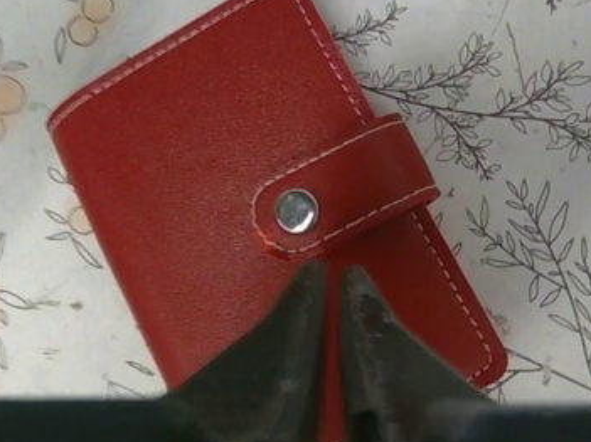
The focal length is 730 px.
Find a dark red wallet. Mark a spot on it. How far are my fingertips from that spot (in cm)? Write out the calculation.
Where the fingertips would meet: at (331, 281), depth ≈ 14.9 cm
Dark red wallet: at (226, 123), depth ≈ 16.7 cm
Forward = object depth − fingertip depth = 16.7 − 14.9 = 1.8 cm
Right of the fingertips ≈ -2.4 cm
Down from the fingertips ≈ -3.4 cm
Distance = √(forward² + right² + down²) = √(1.8² + (-2.4)² + (-3.4)²) = 4.5 cm
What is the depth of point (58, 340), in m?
0.196
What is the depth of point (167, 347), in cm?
17.0
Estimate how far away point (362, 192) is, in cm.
15.9
